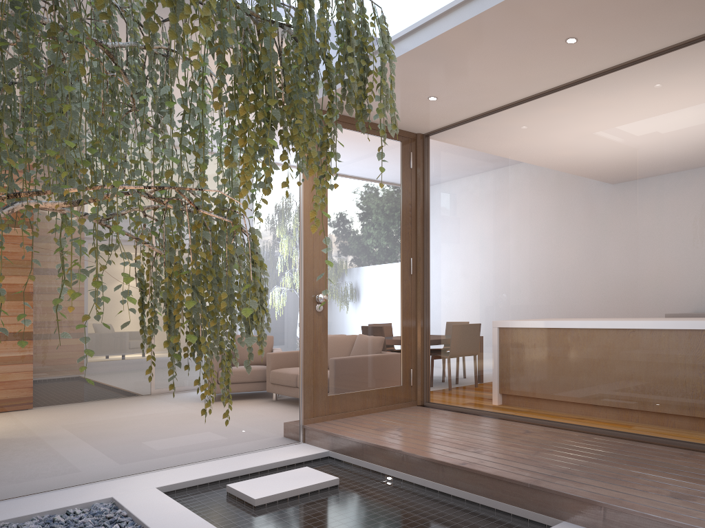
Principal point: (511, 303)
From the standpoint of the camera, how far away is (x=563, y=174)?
4157mm

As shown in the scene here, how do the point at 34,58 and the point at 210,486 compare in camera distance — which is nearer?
the point at 34,58

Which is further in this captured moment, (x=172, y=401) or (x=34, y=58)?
(x=172, y=401)

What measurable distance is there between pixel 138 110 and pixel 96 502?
2.33 metres

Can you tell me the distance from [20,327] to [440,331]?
2.81 meters

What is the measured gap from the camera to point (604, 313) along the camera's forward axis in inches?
154

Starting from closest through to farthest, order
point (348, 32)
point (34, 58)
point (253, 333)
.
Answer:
point (348, 32) → point (34, 58) → point (253, 333)

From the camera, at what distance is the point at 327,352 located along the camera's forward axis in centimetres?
459

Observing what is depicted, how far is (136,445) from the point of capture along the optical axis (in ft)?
11.9

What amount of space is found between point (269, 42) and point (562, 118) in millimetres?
3045

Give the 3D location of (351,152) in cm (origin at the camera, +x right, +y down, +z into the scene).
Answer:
(-137, -124, 477)

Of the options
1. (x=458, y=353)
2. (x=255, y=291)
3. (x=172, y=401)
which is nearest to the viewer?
(x=255, y=291)

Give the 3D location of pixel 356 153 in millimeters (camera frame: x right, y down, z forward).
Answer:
(-1340, -1242, 4805)

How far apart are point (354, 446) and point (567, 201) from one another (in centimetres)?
223

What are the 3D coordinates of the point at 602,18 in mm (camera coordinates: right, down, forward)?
(455, -1582, 3218)

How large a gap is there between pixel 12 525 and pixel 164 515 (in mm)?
715

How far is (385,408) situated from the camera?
4.97 meters

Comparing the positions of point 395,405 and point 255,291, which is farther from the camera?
point 395,405

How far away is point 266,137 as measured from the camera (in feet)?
5.09

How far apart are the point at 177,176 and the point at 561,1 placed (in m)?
2.69

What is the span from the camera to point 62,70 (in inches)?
46.6

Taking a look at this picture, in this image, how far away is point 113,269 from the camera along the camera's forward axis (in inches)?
140

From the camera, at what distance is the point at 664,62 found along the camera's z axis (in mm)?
3613
